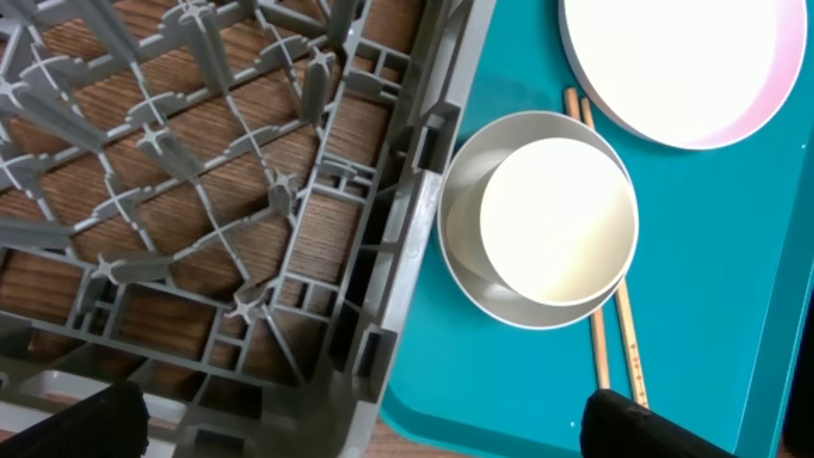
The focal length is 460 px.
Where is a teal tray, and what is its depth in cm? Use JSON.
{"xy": [491, 387], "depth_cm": 29.2}
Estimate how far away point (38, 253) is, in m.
0.24
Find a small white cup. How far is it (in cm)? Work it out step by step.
Position in the image: (543, 218)
Edges: (487, 280), (623, 171)
Apparent size = √((623 − 487)² + (280 − 171)²) = 174 px
Actual size ≈ 7.9 cm
Distance = focal length × actual size ÷ apparent size = 460 × 7.9 ÷ 174 = 20.9 cm
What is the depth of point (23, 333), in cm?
22.4
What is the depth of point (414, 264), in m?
0.18
